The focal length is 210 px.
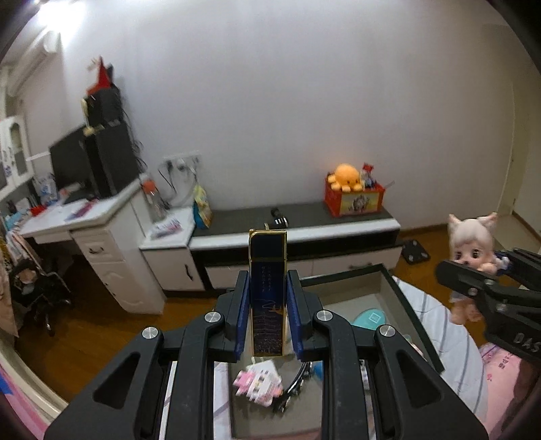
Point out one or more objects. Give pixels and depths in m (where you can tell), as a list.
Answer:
- teal case (370, 319): 0.261 m
- white desk (95, 230): 0.722 m
- orange plush (345, 176): 1.038 m
- shallow dark-rimmed grey tray (397, 292): 0.279 m
- doll (472, 237)

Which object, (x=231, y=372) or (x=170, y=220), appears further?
(x=170, y=220)

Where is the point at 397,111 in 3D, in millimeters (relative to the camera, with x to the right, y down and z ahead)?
(851, -718, 998)

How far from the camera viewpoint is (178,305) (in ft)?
3.82

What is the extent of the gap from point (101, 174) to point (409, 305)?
1.24 metres

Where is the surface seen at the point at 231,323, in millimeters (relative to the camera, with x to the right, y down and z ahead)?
(-13, 40, 75)

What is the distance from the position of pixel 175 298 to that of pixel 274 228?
79.6 cm

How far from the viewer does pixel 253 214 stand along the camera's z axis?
1.23 metres

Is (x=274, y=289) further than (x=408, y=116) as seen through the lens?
No

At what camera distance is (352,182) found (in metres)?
1.04

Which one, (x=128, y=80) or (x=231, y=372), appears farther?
(x=128, y=80)

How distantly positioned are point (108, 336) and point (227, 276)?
0.94 meters

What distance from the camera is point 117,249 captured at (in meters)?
0.80

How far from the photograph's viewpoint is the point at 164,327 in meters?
1.02

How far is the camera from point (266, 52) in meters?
0.83

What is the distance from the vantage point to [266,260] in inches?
4.23

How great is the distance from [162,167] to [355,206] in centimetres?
116.6

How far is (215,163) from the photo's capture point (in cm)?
115.6
